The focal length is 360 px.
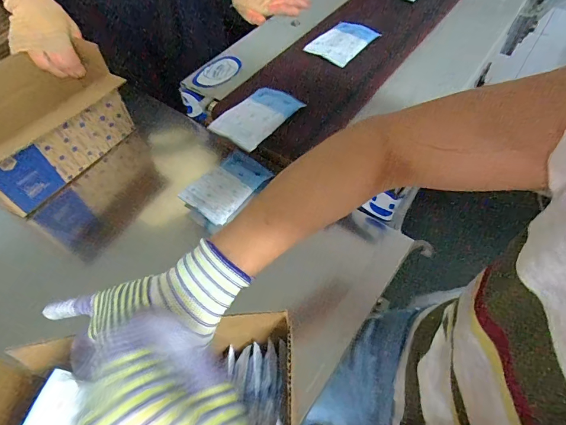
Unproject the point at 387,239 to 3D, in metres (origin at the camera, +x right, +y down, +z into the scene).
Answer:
(0.179, 0.047, 0.614)

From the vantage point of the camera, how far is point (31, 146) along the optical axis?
1.745 ft

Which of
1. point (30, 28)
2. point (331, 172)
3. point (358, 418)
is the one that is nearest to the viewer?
point (331, 172)

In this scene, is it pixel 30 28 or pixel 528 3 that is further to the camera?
pixel 528 3

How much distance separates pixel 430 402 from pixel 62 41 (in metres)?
0.709

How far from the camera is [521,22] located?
1.042 meters

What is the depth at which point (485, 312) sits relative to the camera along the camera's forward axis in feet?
0.964

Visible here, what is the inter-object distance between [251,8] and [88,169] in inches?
18.33

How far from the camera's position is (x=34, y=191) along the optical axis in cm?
56.8

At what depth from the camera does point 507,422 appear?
27.1 cm

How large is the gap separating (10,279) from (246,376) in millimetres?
745

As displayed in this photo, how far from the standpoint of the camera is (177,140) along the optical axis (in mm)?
958

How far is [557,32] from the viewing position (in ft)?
3.799

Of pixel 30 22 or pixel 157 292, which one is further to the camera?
pixel 30 22

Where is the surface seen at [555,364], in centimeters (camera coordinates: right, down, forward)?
(18.1, 10.0, 23.7)

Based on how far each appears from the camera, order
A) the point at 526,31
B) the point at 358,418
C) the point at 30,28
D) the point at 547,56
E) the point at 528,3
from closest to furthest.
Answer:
the point at 358,418, the point at 30,28, the point at 528,3, the point at 526,31, the point at 547,56

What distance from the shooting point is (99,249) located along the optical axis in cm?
73.4

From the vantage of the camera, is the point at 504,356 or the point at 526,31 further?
the point at 526,31

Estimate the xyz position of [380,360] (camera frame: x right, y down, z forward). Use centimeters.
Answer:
(13.9, 21.0, 51.0)

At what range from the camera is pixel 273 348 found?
34.0 centimetres

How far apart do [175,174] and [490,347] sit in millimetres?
902

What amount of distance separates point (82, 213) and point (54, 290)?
0.336 meters

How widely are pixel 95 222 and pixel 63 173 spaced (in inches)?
5.06
